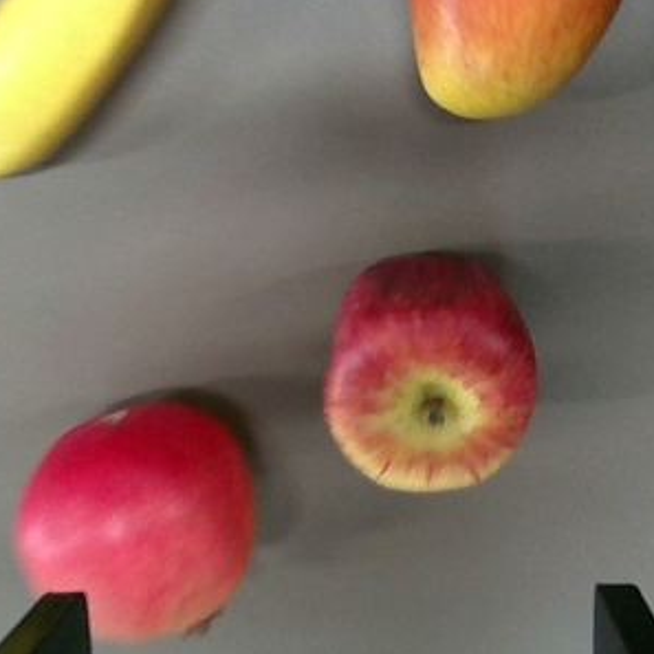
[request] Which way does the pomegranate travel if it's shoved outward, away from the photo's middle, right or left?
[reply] left
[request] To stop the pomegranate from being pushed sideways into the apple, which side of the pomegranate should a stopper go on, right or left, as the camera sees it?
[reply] right
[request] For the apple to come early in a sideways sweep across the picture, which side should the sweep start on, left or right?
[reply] right
